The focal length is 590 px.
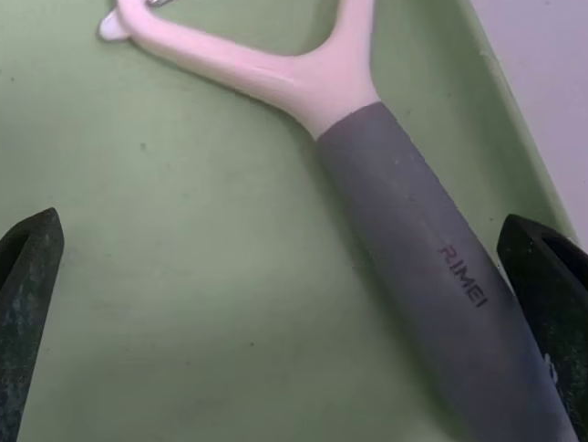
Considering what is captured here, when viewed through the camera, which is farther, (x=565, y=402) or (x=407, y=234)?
(x=407, y=234)

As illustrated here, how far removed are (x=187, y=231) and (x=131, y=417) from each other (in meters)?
0.04

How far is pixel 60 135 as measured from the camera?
13.3cm

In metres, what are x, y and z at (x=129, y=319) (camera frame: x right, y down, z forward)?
(-0.037, 0.022, 0.129)

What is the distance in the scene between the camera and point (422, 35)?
5.88 inches

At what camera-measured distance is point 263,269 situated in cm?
13.5

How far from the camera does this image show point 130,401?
0.416 feet

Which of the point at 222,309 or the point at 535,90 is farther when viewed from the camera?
the point at 535,90

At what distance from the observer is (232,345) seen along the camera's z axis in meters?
0.13

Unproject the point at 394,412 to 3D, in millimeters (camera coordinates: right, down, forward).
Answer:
(23, 44, 136)

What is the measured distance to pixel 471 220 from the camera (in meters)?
0.14

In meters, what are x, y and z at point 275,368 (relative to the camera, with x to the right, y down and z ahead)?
(-0.004, 0.034, 0.133)

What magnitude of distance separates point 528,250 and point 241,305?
0.06m

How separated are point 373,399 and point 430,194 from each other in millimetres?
48

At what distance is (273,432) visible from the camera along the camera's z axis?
0.429 ft

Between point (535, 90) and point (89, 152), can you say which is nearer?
point (89, 152)

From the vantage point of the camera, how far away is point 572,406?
0.10 meters

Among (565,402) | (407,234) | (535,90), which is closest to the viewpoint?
(565,402)

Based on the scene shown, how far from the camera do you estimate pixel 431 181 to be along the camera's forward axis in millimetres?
129

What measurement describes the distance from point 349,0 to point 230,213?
0.186ft

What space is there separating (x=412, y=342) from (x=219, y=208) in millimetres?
54

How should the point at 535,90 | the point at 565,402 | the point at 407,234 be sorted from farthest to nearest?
the point at 535,90, the point at 407,234, the point at 565,402

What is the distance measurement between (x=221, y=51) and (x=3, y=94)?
2.04 inches
